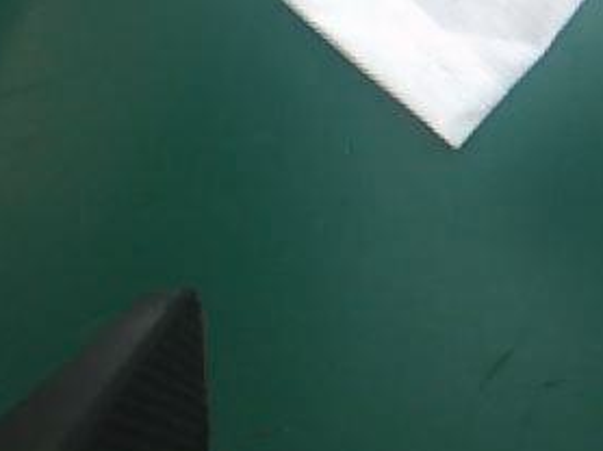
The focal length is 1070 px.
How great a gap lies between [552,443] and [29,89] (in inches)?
6.61

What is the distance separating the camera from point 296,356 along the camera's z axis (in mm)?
289

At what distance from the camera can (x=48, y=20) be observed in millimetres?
298

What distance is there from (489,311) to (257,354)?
0.063 meters

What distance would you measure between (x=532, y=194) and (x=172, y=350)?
6.66 inches

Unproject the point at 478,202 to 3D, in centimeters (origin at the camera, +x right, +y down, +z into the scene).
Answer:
(4.4, -0.5, 26.9)

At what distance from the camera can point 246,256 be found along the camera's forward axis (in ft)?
0.951

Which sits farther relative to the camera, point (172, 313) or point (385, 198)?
point (385, 198)

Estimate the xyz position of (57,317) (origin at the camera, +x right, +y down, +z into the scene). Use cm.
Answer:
(-6.6, 2.4, 31.0)

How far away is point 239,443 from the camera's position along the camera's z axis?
29.7 cm

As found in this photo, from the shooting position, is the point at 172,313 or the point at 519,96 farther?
the point at 519,96

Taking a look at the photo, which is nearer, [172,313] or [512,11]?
[172,313]

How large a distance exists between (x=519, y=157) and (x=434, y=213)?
0.026 m

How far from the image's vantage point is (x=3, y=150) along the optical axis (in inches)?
12.11

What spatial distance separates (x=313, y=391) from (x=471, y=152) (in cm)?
7.6

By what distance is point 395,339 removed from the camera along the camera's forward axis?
0.280m

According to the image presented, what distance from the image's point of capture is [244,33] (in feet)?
0.923

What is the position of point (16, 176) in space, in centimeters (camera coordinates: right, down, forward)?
(-7.8, -1.4, 30.7)

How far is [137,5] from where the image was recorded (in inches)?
11.40

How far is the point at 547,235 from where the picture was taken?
10.40 inches

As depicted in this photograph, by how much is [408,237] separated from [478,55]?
50 millimetres
